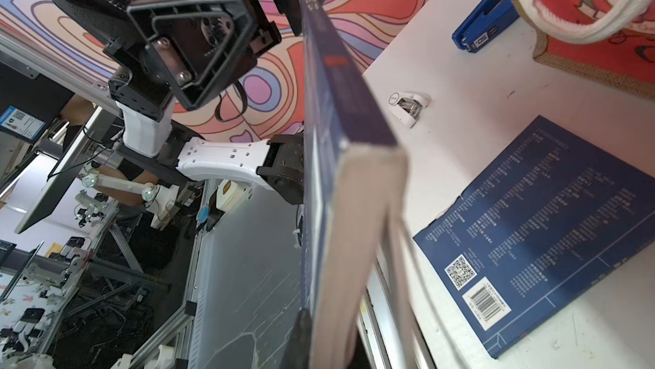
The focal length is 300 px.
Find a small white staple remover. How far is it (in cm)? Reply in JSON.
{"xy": [407, 106], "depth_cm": 48.0}
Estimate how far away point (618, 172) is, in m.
0.26
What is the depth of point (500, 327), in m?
0.27
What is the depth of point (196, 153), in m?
0.51
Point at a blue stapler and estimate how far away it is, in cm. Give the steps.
Position in the image: (486, 20)
Edge pixels: (473, 10), (500, 34)
Span in pixels = sqrt((500 - 473)**2 + (34 - 10)**2) = 36 px
Physical span ~ 5.1 cm
Distance from the camera = focal length * physical span / span in pixels = 300 * 5.1 / 36 = 42.5 cm
